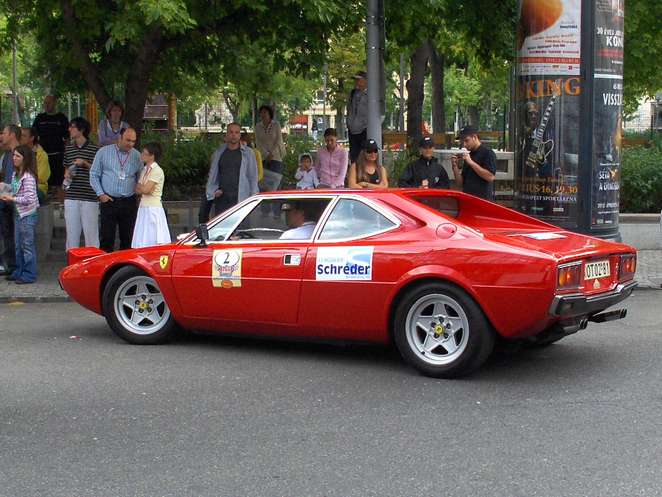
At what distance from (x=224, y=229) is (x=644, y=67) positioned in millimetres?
16049

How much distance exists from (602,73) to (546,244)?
237 inches

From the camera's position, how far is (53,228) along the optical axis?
12.9 metres

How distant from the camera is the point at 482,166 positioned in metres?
10.0

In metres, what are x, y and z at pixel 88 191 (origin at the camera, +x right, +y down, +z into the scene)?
(-2.99, -0.70, 10.77)

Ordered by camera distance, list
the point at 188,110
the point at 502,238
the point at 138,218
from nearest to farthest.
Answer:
the point at 502,238, the point at 138,218, the point at 188,110

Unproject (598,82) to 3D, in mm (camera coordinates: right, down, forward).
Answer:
(3467, -2147, 11305)

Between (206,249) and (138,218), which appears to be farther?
(138,218)

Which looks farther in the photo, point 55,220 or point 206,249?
point 55,220

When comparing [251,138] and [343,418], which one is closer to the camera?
[343,418]

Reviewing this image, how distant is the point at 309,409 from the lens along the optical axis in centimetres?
540

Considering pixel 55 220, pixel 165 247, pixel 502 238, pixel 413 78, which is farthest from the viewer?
pixel 413 78

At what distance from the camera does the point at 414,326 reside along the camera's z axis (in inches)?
241

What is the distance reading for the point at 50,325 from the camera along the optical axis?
27.9 ft

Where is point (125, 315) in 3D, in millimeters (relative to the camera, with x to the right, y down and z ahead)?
(-1754, 569, 7457)

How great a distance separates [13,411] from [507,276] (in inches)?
128

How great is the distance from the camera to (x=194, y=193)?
15.4m

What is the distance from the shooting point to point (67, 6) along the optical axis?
1216 cm

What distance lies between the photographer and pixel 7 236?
11.1m

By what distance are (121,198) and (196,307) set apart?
3986 millimetres

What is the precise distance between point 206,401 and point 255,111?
37.7m

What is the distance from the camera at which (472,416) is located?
5.22 m

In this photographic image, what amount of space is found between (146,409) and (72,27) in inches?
339
